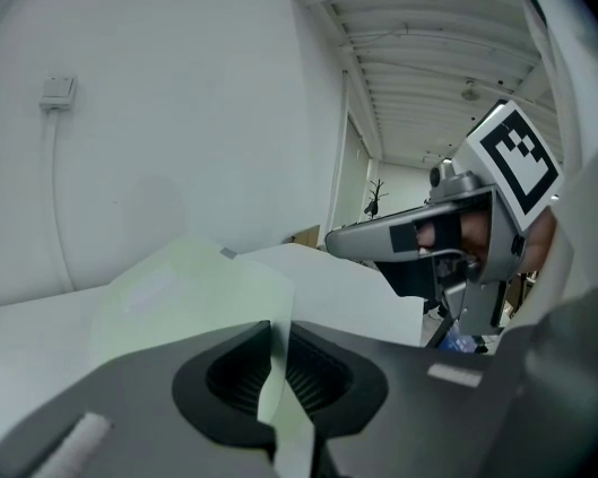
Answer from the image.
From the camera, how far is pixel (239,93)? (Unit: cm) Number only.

52.0

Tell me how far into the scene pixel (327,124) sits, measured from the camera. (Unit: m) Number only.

1.307

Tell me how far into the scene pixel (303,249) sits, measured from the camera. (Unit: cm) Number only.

78.6

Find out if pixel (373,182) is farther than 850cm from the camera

No

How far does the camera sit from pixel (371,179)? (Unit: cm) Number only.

475.9

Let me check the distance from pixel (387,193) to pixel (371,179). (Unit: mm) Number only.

626

